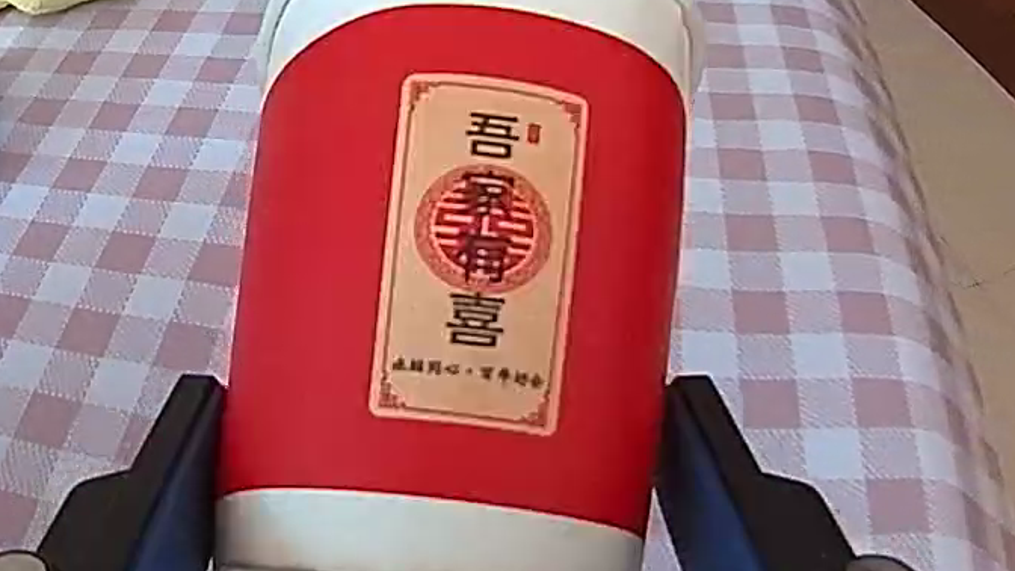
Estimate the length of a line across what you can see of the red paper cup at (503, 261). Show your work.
Actual span ≈ 5.1 cm
Edges: (246, 236), (675, 278)
Span in pixels = sqrt((675 - 246)^2 + (278 - 236)^2) = 431 px
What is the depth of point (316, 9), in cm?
11.5
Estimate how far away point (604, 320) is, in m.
0.099
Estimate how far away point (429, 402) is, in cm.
8.9
